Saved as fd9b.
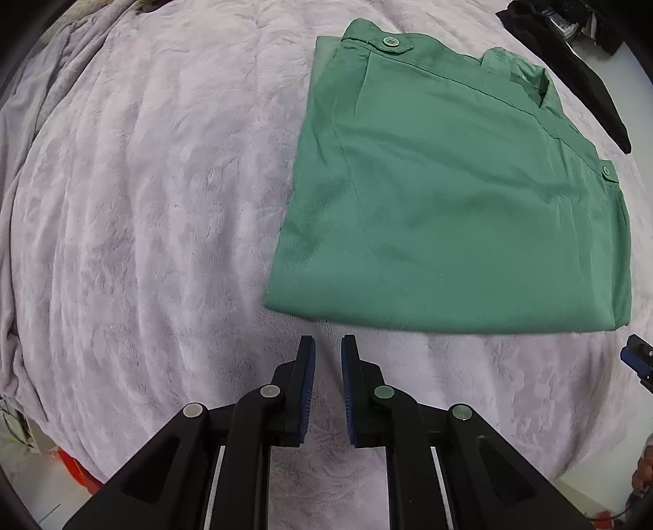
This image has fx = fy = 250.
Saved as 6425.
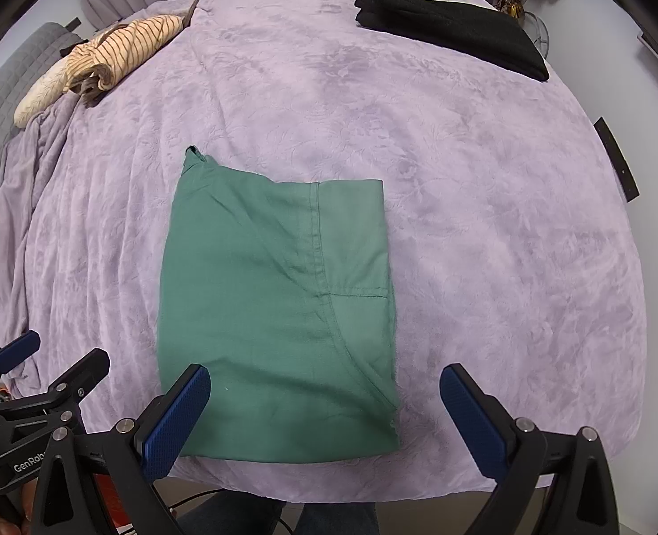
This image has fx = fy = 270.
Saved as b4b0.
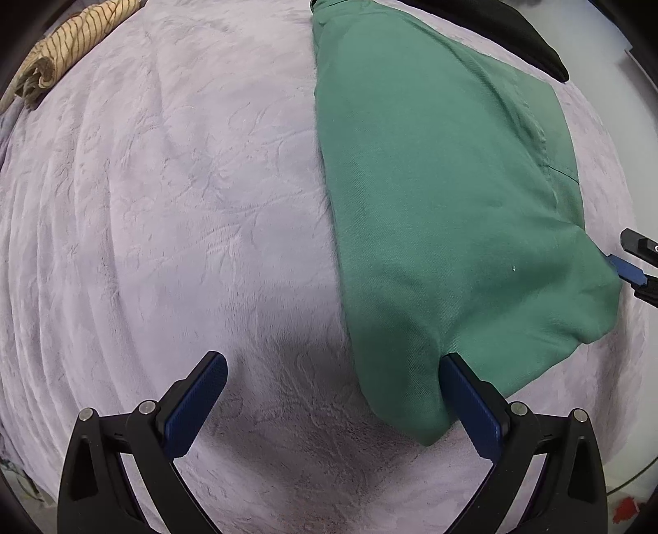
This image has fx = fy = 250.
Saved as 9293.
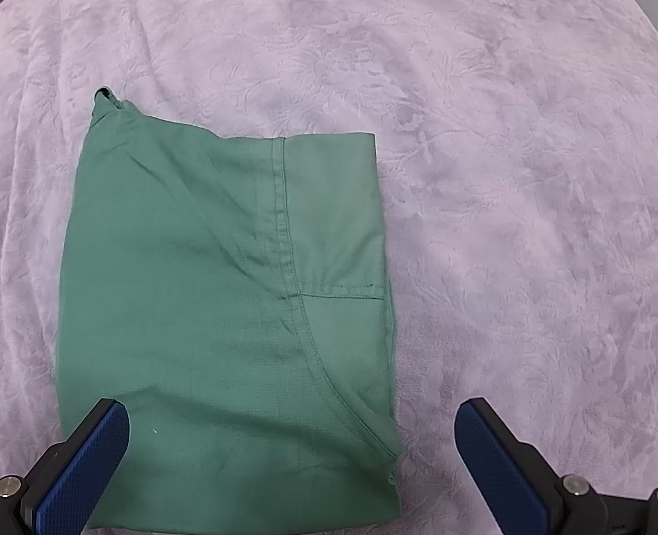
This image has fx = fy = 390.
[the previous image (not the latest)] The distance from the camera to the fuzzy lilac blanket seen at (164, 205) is 14.6 cm.
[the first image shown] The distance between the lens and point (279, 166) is 17.1 cm.
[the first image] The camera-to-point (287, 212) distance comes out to 16.6 cm.
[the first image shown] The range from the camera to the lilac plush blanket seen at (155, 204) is 16.8 cm.
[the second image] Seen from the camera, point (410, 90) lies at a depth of 35.1 cm.
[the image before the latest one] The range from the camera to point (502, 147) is 14.1 cm.
